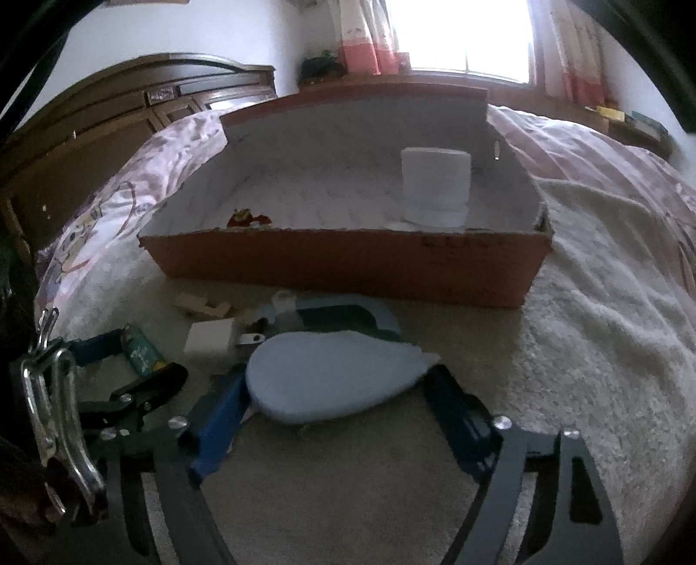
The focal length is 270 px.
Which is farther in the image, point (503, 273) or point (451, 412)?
point (503, 273)

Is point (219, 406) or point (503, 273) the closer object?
point (219, 406)

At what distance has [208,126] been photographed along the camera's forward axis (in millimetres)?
580

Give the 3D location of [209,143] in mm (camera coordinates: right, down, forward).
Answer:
(-323, -391, 538)

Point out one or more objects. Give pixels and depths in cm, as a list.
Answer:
- white block (435, 187): 12.6 cm

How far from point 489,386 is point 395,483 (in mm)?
61

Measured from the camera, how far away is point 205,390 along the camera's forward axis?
0.131m

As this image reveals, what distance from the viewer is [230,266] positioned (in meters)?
0.161

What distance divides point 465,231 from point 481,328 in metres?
0.055

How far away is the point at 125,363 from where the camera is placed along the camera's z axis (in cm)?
15.3

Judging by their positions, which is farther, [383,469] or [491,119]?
[491,119]

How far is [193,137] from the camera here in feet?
1.793

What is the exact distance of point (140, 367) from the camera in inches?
5.39

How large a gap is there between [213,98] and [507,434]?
1.630 metres

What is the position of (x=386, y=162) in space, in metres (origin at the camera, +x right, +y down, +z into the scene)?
(0.051, -0.135, 0.240)

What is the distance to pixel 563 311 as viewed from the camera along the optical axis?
117 millimetres

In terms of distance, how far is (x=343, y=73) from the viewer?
170.9 centimetres

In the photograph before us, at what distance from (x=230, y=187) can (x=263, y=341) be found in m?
0.230
